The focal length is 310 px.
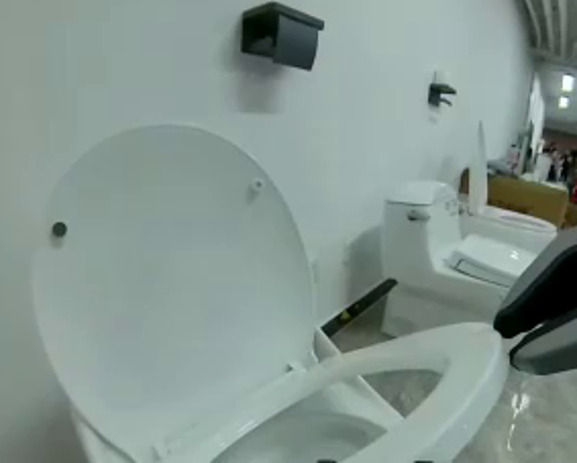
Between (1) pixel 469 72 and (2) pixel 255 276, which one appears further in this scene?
(1) pixel 469 72

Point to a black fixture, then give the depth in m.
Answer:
(280, 31), 0.691 m

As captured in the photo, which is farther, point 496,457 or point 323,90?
point 323,90

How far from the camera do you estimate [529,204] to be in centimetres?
187.4

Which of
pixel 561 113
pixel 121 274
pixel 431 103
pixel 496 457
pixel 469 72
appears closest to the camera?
pixel 121 274

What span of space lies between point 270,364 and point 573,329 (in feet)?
1.439

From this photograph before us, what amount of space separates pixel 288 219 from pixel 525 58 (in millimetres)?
4822

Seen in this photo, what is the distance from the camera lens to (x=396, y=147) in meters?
1.392

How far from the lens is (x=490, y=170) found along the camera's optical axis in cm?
208.7

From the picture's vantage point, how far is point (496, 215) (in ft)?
5.374

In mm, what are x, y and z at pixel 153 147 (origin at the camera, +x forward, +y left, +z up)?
(384, 162, 103)

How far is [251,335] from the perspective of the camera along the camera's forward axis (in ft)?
1.516

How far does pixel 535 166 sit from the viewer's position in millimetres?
4732

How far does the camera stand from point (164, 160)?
1.286 ft

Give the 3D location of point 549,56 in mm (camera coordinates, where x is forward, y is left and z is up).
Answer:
(3698, -3796, 3092)

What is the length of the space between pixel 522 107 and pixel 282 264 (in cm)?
513.7

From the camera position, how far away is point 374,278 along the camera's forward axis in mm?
1502

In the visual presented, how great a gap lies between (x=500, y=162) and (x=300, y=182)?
6.372 feet
